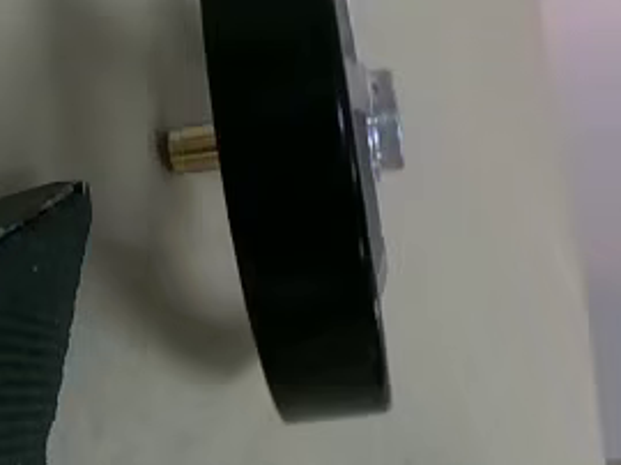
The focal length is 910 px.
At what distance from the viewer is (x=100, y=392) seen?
0.11 meters

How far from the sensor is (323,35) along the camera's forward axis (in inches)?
3.83

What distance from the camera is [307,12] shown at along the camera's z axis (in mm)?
98

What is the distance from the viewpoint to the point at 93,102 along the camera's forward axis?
0.388 ft

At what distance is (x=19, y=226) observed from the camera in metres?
0.08

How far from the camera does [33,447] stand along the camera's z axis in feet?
0.28

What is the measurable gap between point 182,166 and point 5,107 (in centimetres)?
3.6

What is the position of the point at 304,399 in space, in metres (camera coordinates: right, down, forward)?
(-0.001, 0.021, 0.119)

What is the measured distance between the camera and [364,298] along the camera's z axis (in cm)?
10.5

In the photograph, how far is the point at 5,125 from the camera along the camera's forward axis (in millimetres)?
102

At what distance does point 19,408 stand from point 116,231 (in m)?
0.04

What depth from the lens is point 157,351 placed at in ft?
0.41

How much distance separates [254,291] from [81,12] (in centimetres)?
4.6

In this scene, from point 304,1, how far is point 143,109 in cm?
4.0

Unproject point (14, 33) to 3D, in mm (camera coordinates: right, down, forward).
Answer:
(-35, -24, 105)

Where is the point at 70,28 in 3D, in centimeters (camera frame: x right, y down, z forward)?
(-3.1, -2.6, 11.5)
